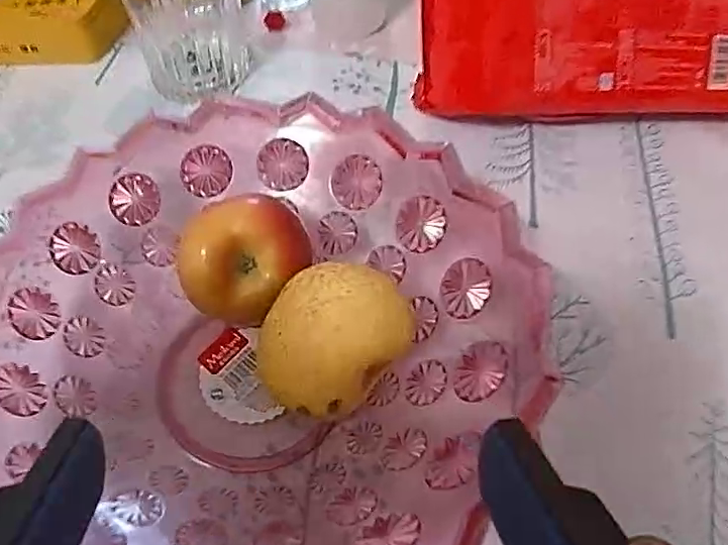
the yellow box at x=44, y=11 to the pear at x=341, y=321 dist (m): 0.390
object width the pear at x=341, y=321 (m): 0.071
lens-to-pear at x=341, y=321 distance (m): 0.254
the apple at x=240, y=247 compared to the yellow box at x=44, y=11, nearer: apple
